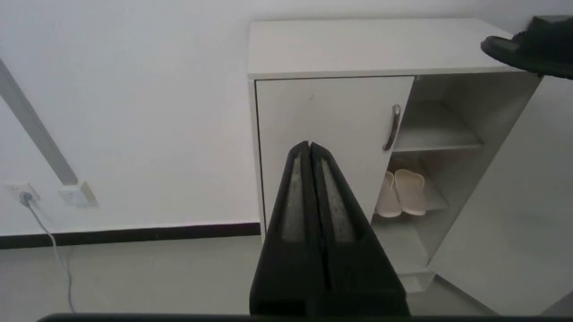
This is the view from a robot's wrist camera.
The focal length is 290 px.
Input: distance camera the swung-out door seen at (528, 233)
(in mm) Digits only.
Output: 706
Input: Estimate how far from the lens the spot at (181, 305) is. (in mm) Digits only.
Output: 1036
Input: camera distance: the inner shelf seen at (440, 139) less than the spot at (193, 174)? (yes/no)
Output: yes
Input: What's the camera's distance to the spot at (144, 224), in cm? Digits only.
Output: 115.1
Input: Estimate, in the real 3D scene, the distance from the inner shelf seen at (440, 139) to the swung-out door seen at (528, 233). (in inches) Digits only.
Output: 12.0
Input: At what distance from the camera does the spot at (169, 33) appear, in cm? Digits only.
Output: 72.1
